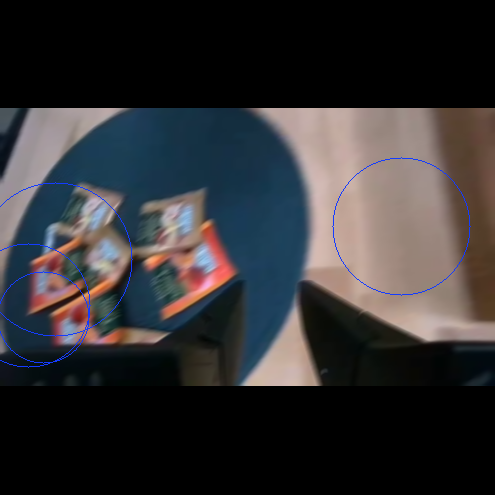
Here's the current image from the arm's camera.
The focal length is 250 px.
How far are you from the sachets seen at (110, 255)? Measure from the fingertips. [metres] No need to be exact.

0.22

